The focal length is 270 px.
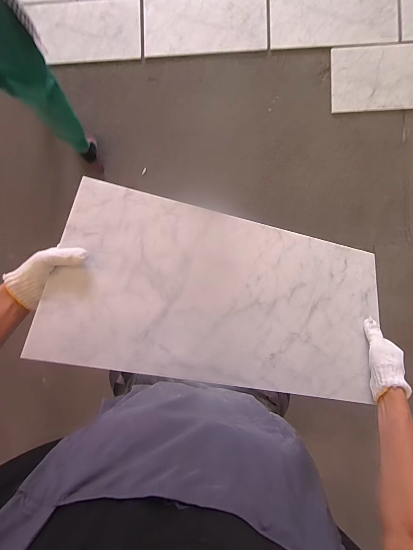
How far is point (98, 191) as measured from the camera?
467mm

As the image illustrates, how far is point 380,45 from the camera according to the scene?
1.306m

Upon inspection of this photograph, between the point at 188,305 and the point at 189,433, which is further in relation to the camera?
the point at 188,305

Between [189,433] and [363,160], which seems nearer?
[189,433]

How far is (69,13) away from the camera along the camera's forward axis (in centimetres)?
134.6

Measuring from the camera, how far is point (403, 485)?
0.357 m

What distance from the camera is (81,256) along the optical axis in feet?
1.332

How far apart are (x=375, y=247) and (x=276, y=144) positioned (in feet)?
2.499

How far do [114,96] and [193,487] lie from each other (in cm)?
162.2

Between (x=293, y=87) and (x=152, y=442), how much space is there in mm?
1595

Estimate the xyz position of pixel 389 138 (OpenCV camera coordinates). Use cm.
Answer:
(86.5, -64.3, 127.1)

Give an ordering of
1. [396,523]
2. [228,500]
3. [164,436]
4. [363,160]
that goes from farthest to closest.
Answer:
1. [363,160]
2. [396,523]
3. [164,436]
4. [228,500]

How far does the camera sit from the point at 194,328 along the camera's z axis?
0.445 m

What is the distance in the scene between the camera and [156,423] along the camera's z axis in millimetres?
250

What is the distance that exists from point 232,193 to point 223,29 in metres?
0.790

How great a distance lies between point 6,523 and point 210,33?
1765 mm

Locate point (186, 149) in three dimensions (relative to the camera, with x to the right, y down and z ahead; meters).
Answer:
(-0.099, -0.611, 1.312)

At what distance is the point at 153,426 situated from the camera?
245 mm

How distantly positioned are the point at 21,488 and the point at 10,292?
0.294 metres

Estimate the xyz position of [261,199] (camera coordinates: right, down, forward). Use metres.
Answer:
(0.278, -0.384, 1.368)

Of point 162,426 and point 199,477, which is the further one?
point 162,426

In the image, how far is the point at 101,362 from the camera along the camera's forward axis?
40.1 cm

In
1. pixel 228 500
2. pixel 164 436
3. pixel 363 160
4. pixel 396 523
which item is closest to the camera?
pixel 228 500
